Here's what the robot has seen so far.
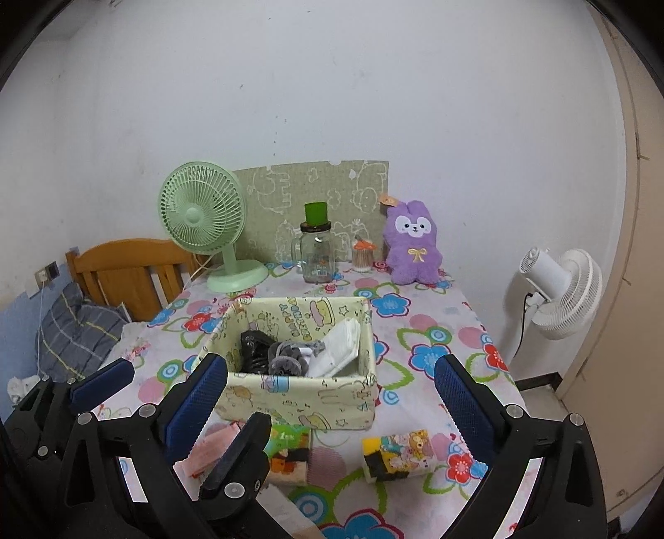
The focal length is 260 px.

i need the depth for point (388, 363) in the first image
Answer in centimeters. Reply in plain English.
The camera sees point (388, 363) in the first image at a depth of 36.7 centimetres.
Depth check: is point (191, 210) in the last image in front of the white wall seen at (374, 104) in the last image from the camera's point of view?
Yes
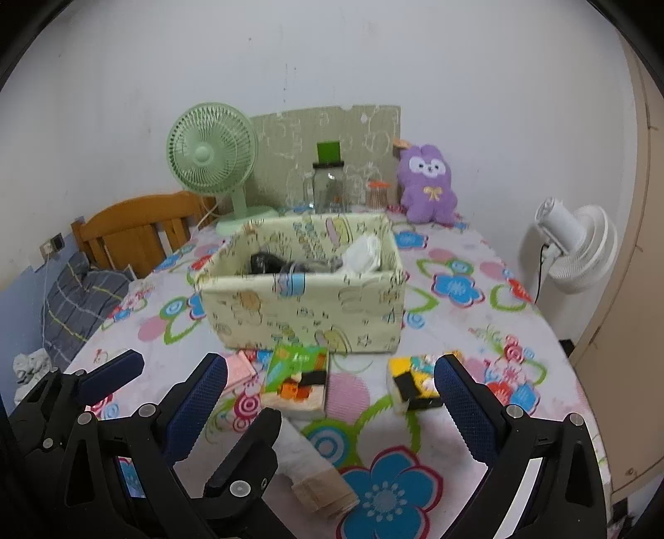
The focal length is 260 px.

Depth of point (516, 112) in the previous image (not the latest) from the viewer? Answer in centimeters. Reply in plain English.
From where the picture was taken, point (516, 112) in the previous image (not the latest) is about 46.7 centimetres away.
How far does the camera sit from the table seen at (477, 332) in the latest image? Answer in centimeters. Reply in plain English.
The z-distance from the camera to the table seen at (477, 332) in the latest image is 26.2 centimetres.
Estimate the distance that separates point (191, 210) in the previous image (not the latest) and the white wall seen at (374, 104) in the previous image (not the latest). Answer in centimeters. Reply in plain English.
The white wall seen at (374, 104) in the previous image (not the latest) lies at a distance from point (191, 210) in the previous image (not the latest) of about 51.0 centimetres.
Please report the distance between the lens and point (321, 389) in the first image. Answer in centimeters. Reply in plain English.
The z-distance from the camera to point (321, 389) in the first image is 22.6 centimetres.
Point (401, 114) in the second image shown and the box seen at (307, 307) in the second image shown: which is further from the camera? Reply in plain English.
When point (401, 114) in the second image shown and the box seen at (307, 307) in the second image shown are compared by camera distance, the farther is point (401, 114) in the second image shown.
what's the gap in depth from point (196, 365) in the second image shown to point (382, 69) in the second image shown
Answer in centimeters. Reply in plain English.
Point (382, 69) in the second image shown is more remote from the camera than point (196, 365) in the second image shown by 21.2 centimetres.
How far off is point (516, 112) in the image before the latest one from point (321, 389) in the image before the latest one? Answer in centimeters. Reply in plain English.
From point (321, 389) in the image before the latest one to point (516, 112) in the image before the latest one it is 85.2 centimetres.
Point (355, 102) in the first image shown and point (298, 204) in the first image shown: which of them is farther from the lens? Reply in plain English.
Between point (355, 102) in the first image shown and point (298, 204) in the first image shown, the one lying at greater depth is point (298, 204) in the first image shown.
